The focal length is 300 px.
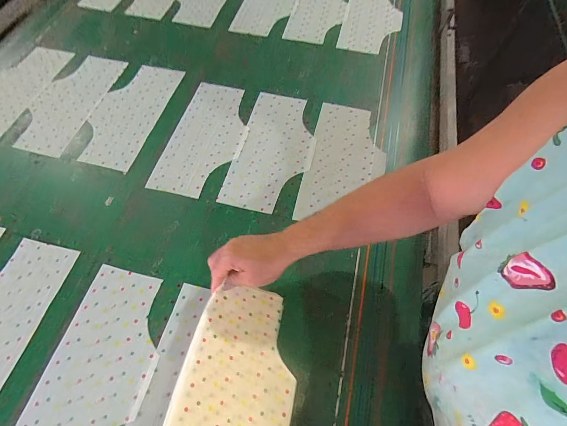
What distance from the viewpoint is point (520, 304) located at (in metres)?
0.257

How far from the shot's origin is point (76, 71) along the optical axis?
2.678 ft

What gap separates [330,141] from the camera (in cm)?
69.2

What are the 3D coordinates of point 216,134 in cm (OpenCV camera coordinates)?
(-15.7, -18.3, 70.5)

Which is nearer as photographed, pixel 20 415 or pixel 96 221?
pixel 20 415

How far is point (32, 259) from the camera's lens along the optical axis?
574 mm

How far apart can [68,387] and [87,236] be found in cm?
25.8

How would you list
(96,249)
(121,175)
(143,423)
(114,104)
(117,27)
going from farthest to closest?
1. (117,27)
2. (114,104)
3. (121,175)
4. (96,249)
5. (143,423)

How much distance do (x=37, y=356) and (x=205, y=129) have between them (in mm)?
525

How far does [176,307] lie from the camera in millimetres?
531

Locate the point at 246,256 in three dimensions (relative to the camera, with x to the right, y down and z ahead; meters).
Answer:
(-0.055, 0.063, 0.446)

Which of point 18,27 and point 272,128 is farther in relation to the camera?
point 18,27

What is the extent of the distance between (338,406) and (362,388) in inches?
1.81

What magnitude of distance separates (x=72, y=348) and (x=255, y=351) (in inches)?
11.84

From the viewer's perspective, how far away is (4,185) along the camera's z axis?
65.0 cm

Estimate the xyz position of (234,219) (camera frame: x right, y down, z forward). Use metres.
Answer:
(-0.099, 0.012, 0.608)

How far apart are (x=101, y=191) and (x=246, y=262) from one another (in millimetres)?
399

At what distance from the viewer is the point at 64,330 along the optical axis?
51.6 cm

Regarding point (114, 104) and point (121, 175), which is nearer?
point (121, 175)

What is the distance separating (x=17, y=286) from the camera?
55.2 cm

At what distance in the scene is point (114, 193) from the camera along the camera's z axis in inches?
25.04

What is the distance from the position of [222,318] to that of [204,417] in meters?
0.132

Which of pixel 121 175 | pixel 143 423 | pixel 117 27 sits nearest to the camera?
pixel 143 423
